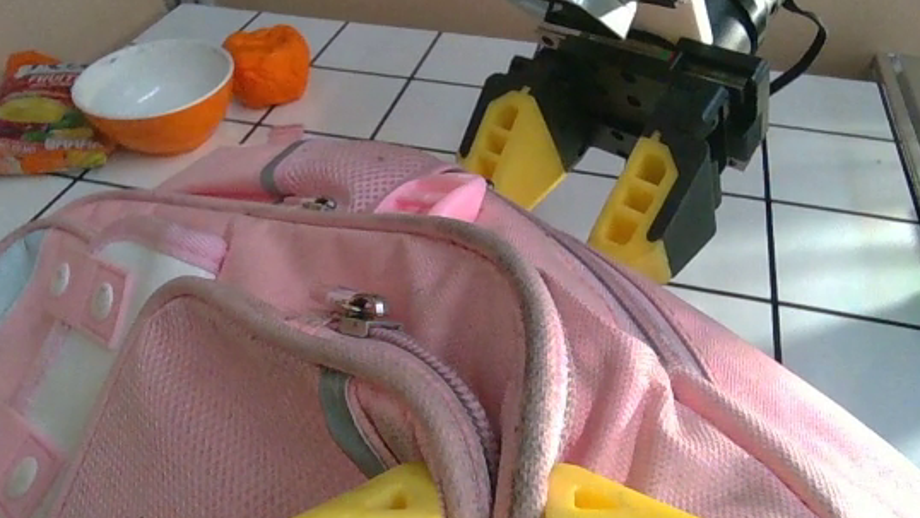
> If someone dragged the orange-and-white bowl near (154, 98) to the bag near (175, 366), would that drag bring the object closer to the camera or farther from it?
Closer.
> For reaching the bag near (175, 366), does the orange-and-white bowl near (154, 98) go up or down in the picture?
Down.
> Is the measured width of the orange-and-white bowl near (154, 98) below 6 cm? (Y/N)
N.
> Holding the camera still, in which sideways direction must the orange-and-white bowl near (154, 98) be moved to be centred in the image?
Right.
